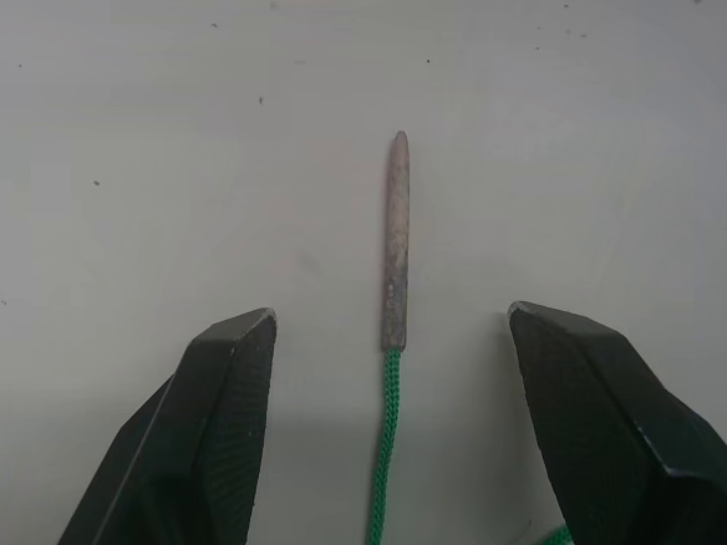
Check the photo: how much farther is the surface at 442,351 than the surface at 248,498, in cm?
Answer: 3.1
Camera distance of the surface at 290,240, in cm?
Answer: 11.3
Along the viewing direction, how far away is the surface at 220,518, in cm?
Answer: 6.4
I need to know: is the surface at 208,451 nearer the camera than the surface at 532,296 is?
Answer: yes
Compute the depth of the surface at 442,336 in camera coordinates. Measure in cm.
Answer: 10.8
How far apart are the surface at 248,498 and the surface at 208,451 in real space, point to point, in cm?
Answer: 2.0
